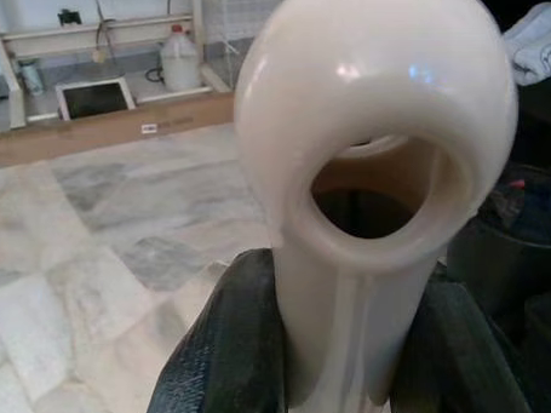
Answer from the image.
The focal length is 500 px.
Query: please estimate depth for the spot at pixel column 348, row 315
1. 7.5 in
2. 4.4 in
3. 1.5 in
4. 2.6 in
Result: 4. 2.6 in
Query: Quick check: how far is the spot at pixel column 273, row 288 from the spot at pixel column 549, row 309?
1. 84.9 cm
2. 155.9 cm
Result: 1. 84.9 cm
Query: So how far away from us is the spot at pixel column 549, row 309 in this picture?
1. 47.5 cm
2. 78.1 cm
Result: 2. 78.1 cm
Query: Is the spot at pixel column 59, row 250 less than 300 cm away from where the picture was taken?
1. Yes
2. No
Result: 1. Yes
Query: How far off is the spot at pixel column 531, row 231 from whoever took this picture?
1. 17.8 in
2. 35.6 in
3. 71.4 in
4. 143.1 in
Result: 2. 35.6 in
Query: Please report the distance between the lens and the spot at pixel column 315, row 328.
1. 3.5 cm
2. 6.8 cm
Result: 2. 6.8 cm
